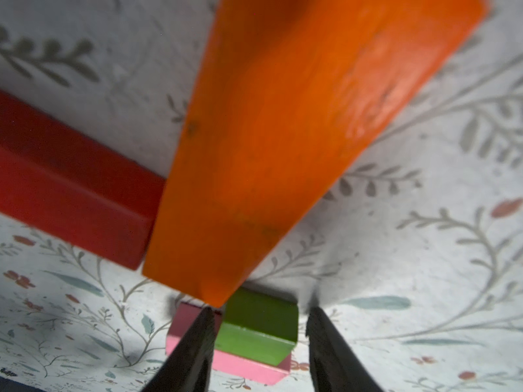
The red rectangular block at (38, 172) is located 0.088 metres from the end effector's fingertips.
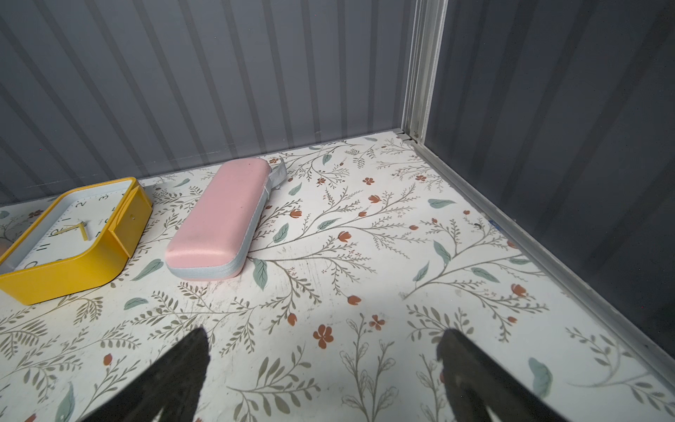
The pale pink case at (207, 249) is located 0.172 metres from the end effector's fingertips.
